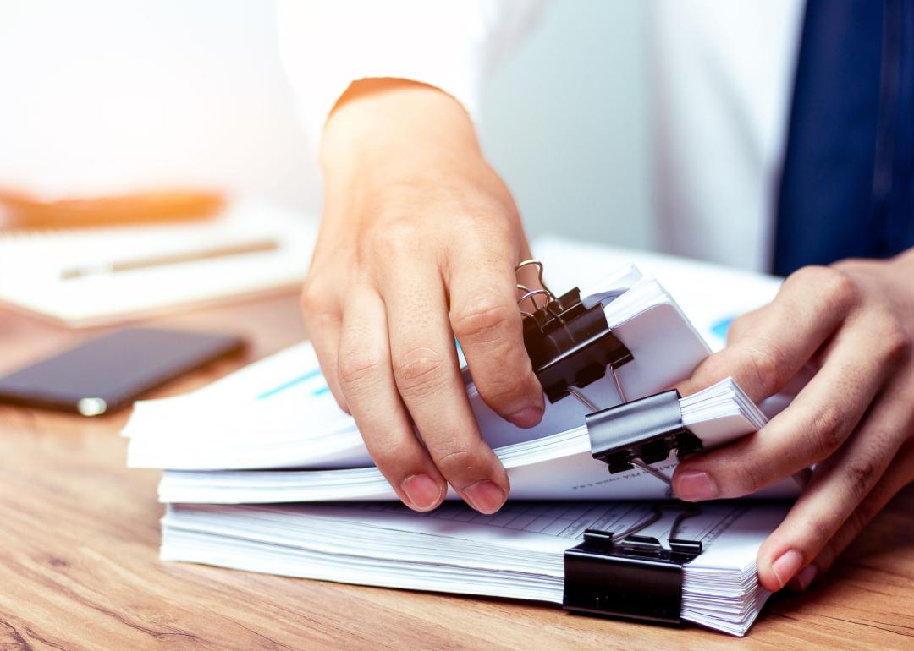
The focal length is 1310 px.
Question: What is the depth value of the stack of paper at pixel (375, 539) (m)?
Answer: 0.454

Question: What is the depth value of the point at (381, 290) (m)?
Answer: 0.460

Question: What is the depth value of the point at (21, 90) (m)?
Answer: 0.932

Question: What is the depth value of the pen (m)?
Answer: 0.837

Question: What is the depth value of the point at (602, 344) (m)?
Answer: 0.426

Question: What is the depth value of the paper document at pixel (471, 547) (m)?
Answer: 0.440

